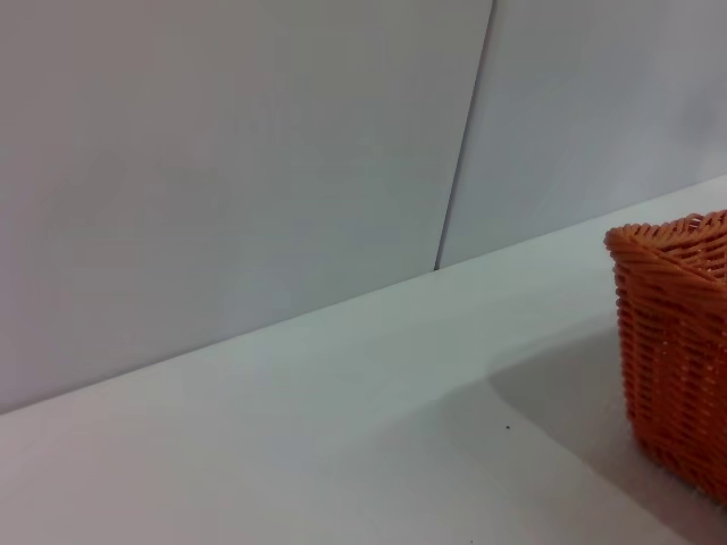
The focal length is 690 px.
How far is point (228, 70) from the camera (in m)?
0.29
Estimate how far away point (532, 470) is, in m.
0.30
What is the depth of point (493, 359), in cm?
37.1
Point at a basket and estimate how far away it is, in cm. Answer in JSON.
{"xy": [670, 271], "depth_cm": 26.0}
